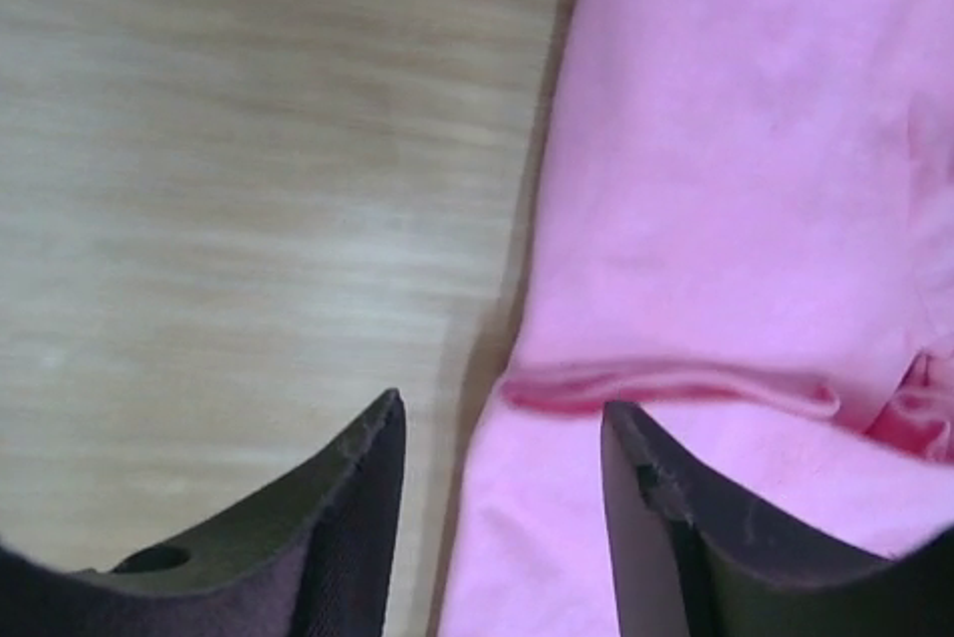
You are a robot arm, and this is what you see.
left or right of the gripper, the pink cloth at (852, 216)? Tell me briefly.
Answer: Confirmed: right.
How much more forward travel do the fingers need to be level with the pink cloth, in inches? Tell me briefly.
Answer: 3.0 in.
